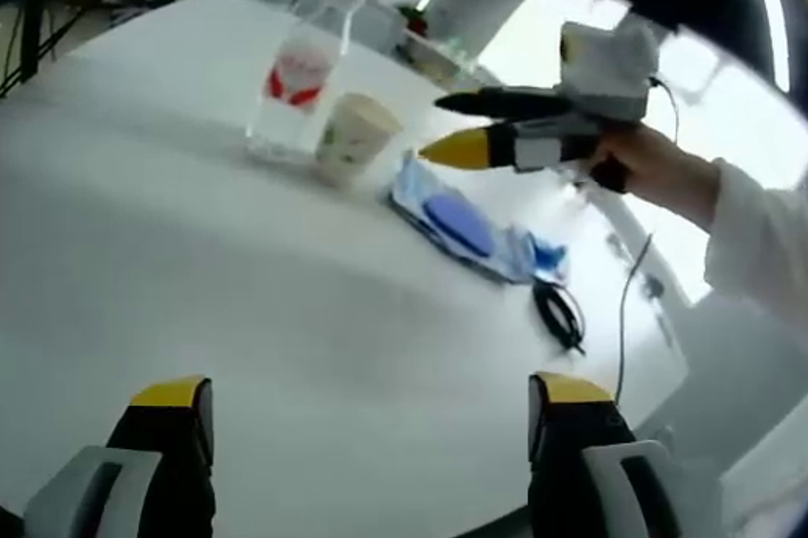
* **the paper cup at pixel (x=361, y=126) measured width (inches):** 2.2
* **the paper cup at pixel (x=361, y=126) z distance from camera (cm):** 28.4
